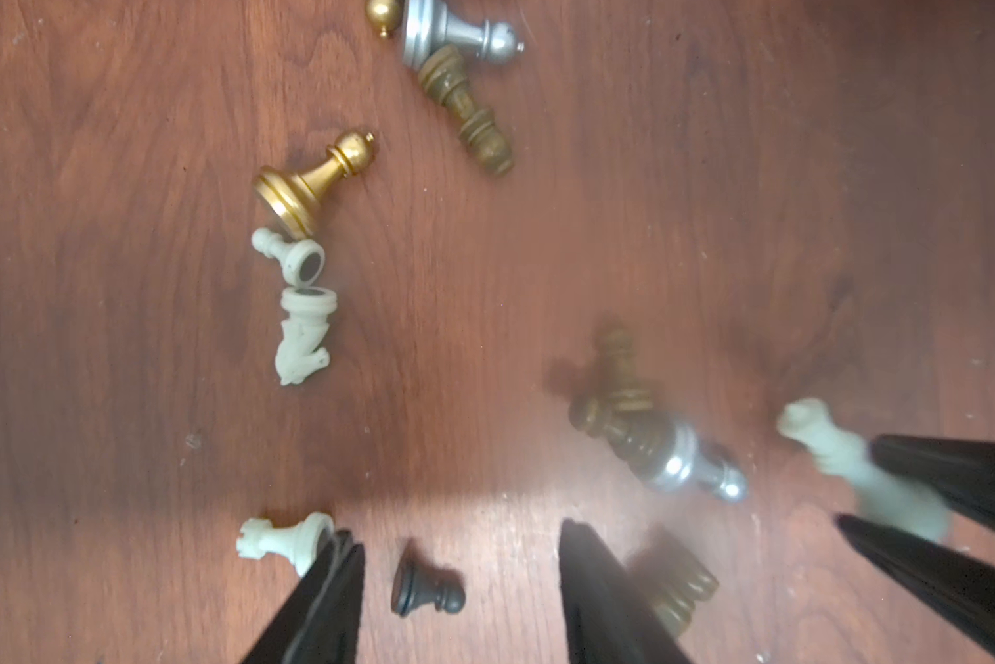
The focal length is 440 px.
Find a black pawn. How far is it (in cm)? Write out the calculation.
Pixel: (420, 584)
Edges: (395, 577), (456, 613)
Span in the image = sqrt((456 - 395)^2 + (613 - 577)^2) = 71 px
Physical span: about 2.5 cm
Depth = focal length * physical span / span in the image = 440 * 2.5 / 71 = 15.5 cm
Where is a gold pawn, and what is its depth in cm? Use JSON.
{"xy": [442, 75], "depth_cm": 14.9}
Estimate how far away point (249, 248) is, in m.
0.16
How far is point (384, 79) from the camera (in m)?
0.16
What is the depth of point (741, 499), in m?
0.15
